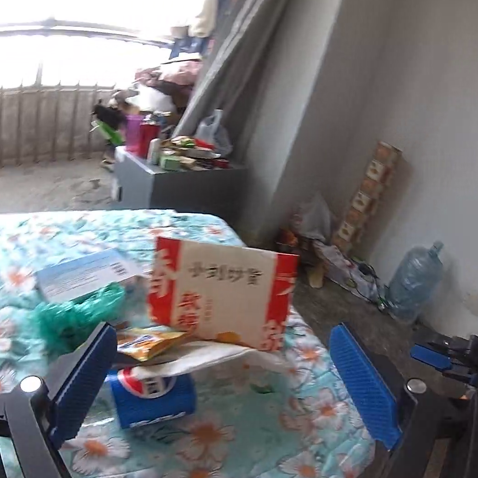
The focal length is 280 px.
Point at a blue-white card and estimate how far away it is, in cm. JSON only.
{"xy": [87, 273], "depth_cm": 36.0}
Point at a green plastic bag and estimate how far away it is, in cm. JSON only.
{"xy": [77, 315], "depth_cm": 28.5}
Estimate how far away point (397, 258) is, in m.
1.497
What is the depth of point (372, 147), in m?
1.489
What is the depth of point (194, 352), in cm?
28.1
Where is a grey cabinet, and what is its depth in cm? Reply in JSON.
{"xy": [183, 181], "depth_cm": 113.1}
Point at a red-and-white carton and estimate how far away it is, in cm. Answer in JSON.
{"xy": [225, 296], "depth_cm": 33.4}
